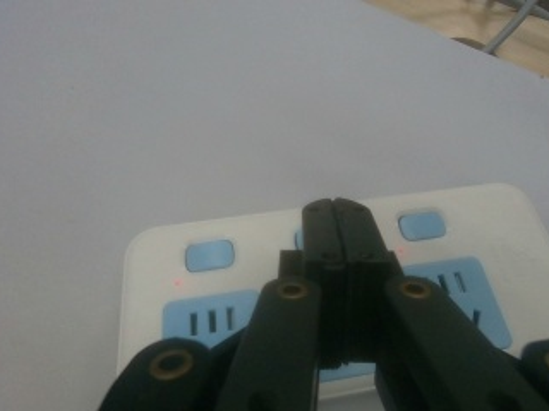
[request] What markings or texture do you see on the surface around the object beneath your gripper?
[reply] The surface is a plain, smooth-looking pale grey with no obvious pattern.
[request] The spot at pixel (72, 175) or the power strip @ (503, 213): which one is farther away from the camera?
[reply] the spot at pixel (72, 175)
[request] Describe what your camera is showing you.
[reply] My closed black gripper is in front of a white power strip with light blue sockets and buttons, which sits on a plain pale grey surface.
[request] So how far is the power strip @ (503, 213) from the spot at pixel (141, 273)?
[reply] about 14.5 centimeters
